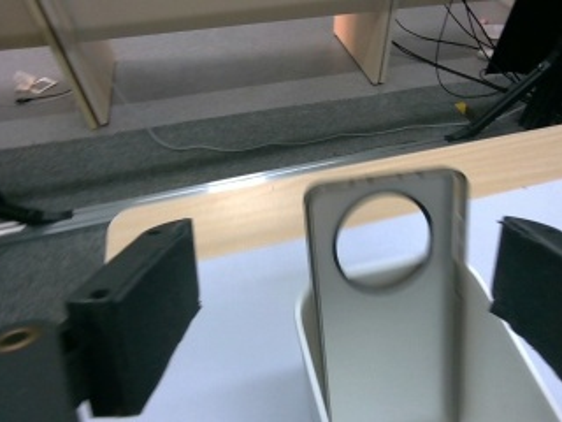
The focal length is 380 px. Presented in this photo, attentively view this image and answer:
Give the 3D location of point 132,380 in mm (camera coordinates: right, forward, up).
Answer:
(-26, 69, -30)

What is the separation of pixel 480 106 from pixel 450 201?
5.389 feet

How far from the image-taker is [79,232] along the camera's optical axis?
1.21 meters

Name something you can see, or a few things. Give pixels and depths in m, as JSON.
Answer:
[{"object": "plate", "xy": [383, 298], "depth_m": 0.191}, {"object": "bin", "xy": [511, 377], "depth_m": 0.166}]

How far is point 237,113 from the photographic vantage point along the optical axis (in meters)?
1.61

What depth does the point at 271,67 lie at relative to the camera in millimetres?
1837

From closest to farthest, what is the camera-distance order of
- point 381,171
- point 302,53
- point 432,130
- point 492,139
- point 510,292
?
point 510,292
point 381,171
point 492,139
point 432,130
point 302,53

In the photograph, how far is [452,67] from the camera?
1.78m

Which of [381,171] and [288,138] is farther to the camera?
[288,138]

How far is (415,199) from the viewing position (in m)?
0.18

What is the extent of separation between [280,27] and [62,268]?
1.66 meters

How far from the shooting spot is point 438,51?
1880 mm

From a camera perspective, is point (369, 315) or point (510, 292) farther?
point (369, 315)

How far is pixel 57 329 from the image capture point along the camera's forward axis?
0.06m

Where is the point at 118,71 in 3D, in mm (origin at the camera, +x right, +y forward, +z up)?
(-765, 1873, 662)

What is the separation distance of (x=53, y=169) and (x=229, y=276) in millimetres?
1376

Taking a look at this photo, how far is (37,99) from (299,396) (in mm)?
1928

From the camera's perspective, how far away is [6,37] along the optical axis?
1.29 m
